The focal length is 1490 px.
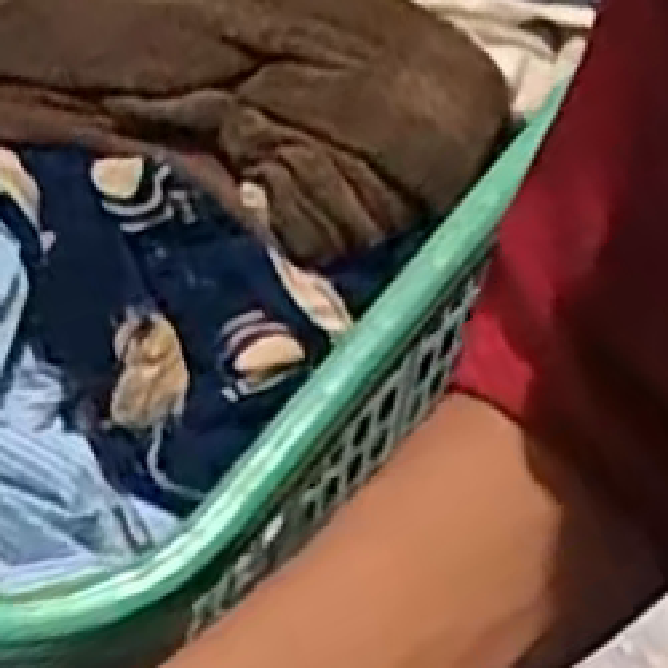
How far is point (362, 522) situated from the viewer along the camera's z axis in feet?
1.293

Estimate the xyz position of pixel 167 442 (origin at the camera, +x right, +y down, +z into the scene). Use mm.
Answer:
(-67, 43, 600)

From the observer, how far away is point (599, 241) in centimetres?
37.8

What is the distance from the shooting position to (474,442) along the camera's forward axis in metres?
0.411

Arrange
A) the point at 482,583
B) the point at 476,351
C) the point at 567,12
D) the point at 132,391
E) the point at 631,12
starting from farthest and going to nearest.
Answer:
the point at 567,12 > the point at 132,391 > the point at 476,351 > the point at 482,583 > the point at 631,12

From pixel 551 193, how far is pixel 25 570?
27.6 centimetres

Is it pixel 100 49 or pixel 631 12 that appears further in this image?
pixel 100 49

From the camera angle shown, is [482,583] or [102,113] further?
[102,113]

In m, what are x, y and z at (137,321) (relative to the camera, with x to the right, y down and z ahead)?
(-0.080, -0.005, 0.608)

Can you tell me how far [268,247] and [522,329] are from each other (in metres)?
0.226

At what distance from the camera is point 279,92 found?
0.652 m

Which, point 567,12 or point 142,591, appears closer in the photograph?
point 142,591

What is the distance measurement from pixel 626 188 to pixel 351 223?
29.1 cm

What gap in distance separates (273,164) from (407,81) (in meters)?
0.075

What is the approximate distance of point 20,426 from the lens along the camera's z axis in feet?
1.995

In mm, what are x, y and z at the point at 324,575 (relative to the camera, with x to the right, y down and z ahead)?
(-3, 60, 383)

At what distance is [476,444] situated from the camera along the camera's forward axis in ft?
1.345

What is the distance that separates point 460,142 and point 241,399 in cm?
15.9

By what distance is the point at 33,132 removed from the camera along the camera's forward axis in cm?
64.3

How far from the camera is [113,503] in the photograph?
0.595m

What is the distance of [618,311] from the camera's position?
0.374 meters

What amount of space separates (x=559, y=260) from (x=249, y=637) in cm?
12.8

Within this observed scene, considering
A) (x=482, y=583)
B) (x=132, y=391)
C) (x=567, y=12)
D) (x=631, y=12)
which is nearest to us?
(x=631, y=12)
